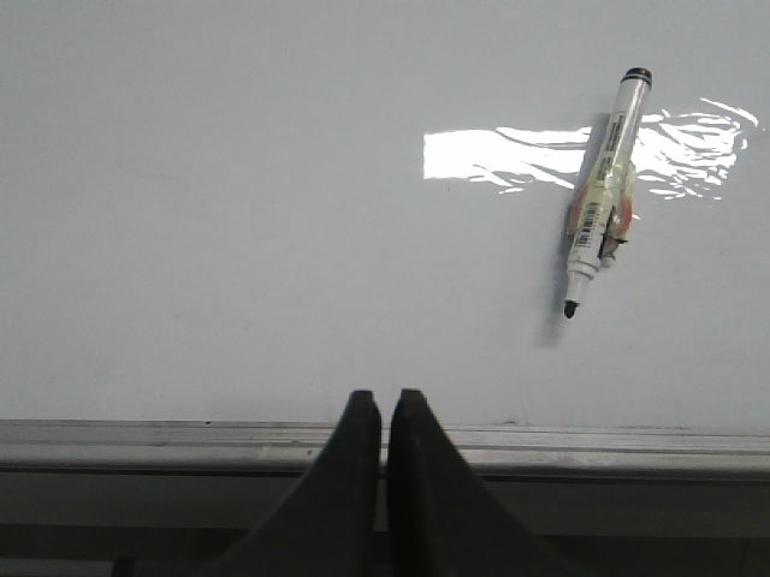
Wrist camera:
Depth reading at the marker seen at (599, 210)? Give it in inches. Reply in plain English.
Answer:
11.2 inches or so.
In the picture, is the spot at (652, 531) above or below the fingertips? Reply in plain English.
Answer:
In the picture, the spot at (652, 531) is below the fingertips.
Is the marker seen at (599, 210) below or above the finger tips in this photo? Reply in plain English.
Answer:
The marker seen at (599, 210) appears above the finger tips in the photo.
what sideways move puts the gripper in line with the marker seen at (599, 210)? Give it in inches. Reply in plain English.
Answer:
About 4.1 inches right, I think.
